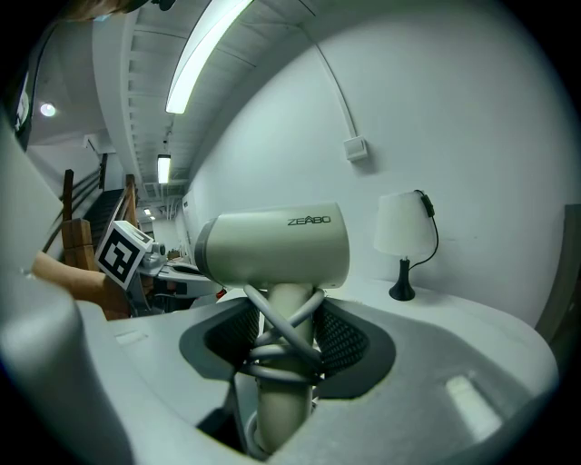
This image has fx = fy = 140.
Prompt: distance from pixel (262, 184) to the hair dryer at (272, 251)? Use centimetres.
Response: ~96.3 cm

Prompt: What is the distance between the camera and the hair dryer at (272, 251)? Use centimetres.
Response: ~8.6 cm

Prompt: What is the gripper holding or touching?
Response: The gripper's jaws are around the handle of a hair dryer with its cord wrapped around it.

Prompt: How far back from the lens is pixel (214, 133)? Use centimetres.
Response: ~146.4 cm

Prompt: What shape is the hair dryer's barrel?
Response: It is roughly cylindrical.

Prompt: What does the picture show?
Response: A fisheye view shows a pale hair dryer between dark gripper pads, with a white table, a small lamp, a white wall and a staircase behind it.

